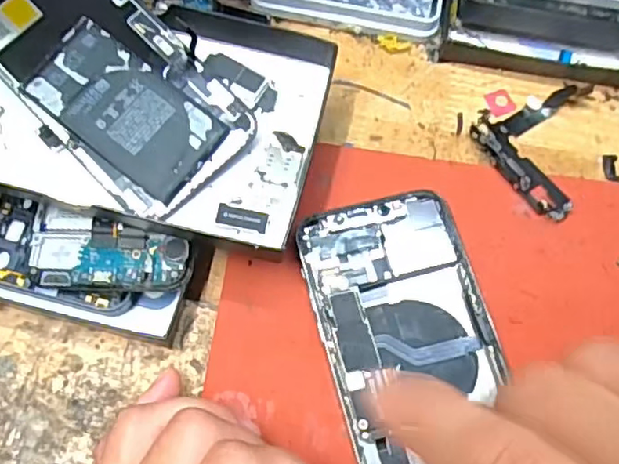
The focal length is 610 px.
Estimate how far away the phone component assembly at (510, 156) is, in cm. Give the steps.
Edges: (558, 89), (558, 221)
Actual size ≈ 6.4 cm
Size in pixels = 221 - 89 = 132 px
Depth = focal length * actual size / size in pixels = 610 * 6.4 / 132 = 29.6 cm
